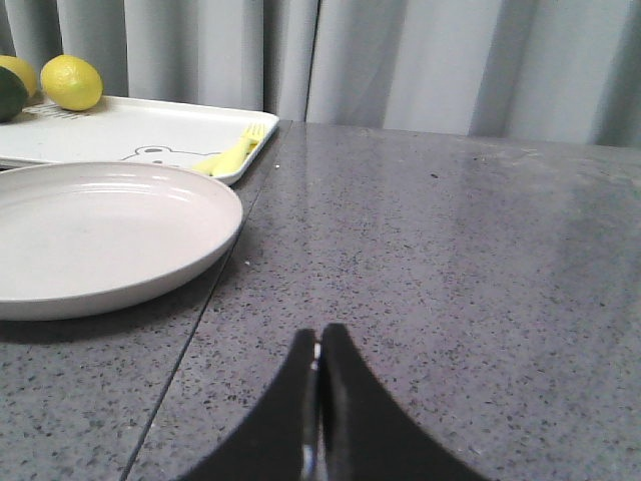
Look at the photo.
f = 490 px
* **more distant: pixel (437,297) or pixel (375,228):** pixel (375,228)
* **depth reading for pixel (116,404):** 20 cm
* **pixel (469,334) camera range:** 26 cm
